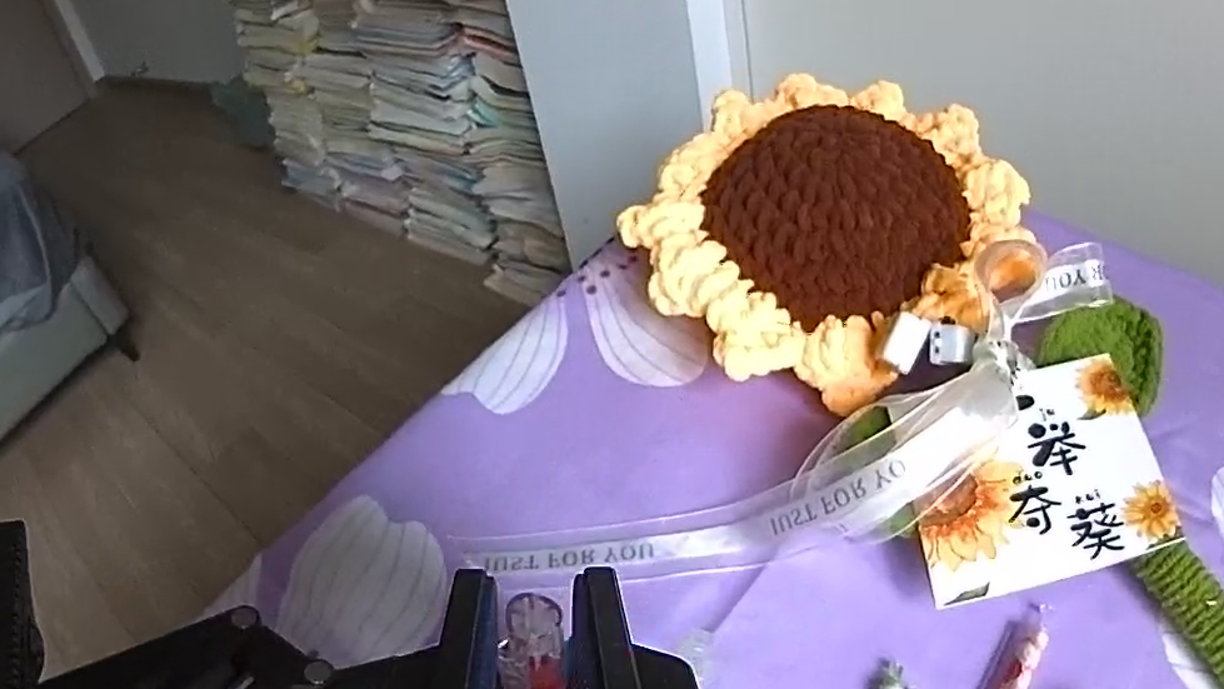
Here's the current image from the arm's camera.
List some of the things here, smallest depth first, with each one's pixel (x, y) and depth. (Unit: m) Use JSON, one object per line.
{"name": "sunflower greeting card", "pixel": [1077, 487], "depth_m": 0.244}
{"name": "white ribbon", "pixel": [878, 487], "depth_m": 0.257}
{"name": "crochet sunflower", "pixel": [807, 216], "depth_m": 0.321}

